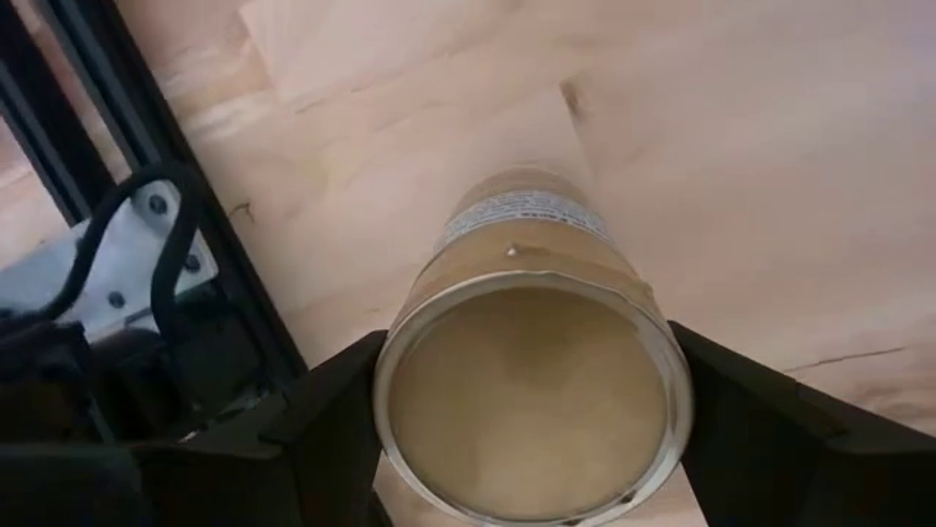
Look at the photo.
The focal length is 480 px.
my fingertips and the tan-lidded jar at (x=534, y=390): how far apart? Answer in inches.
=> 0.9
